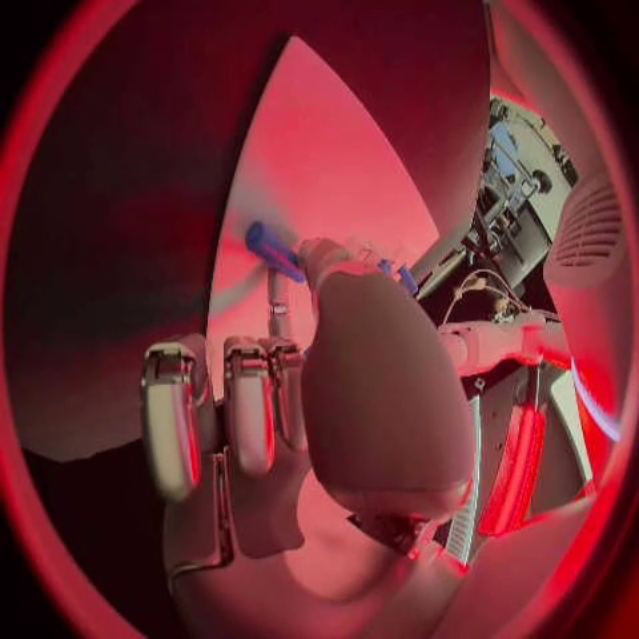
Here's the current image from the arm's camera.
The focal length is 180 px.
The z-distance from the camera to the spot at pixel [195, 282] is 10.0 cm.
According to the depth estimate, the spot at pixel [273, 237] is 10.0 cm from the camera.
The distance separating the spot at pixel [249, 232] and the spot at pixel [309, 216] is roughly 4.0 cm.
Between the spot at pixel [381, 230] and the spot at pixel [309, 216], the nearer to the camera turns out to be the spot at pixel [309, 216].
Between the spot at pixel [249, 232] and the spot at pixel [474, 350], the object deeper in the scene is the spot at pixel [474, 350].
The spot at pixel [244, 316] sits 15.0 cm from the camera.
